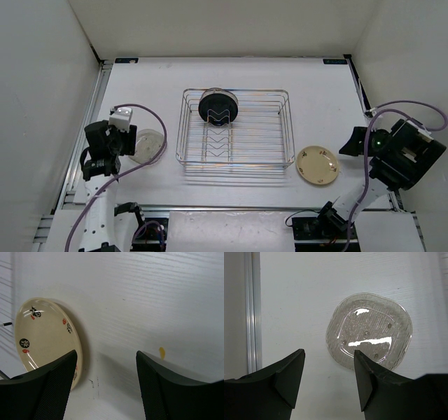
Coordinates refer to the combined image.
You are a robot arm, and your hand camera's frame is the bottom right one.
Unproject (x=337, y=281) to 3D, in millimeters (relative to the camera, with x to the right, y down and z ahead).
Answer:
(9, -118, 287)

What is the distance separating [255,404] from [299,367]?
69 mm

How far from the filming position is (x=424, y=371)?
240 mm

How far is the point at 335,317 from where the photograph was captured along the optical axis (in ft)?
0.90

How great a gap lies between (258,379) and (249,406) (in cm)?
1.4

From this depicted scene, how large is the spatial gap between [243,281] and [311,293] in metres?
0.22

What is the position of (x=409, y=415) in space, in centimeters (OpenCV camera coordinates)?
(2.5, 2.6, 4.6)

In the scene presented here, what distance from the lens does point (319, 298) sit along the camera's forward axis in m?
0.29

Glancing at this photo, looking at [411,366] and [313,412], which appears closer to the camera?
[411,366]

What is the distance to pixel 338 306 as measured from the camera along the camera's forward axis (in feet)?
0.91

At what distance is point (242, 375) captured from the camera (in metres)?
0.34

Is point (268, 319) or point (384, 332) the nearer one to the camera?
point (384, 332)

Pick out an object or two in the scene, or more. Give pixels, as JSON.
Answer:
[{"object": "clear glass plate", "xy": [369, 336]}]

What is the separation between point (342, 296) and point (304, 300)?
0.08 metres

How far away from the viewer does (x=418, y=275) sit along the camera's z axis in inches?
10.03

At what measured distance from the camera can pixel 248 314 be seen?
34.9 centimetres

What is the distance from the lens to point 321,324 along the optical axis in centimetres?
28.7

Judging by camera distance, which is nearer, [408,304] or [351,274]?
[408,304]
